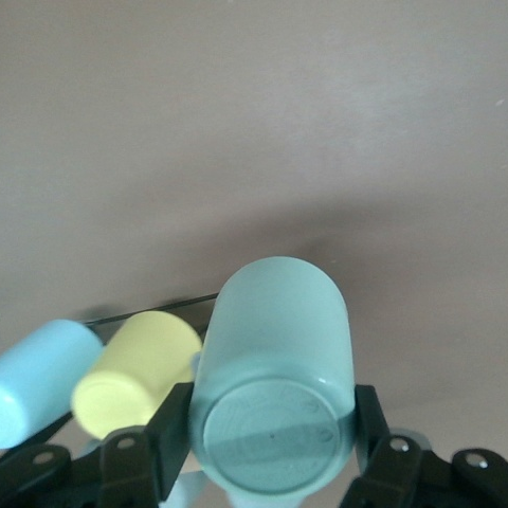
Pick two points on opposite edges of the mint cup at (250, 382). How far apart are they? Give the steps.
Real size ≈ 5.4 cm
Edges: (195, 382), (354, 382)
Size in pixels = 354 − 195 = 159 px
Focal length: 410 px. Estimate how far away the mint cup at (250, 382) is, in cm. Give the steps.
Depth = focal length × real size ÷ size in pixels = 410 × 5.4 ÷ 159 = 13.9 cm
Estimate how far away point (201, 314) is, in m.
0.42
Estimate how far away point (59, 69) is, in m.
0.38
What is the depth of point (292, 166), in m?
0.39
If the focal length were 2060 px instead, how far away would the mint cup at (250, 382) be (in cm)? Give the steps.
Depth = focal length × real size ÷ size in pixels = 2060 × 5.4 ÷ 159 = 70.0 cm
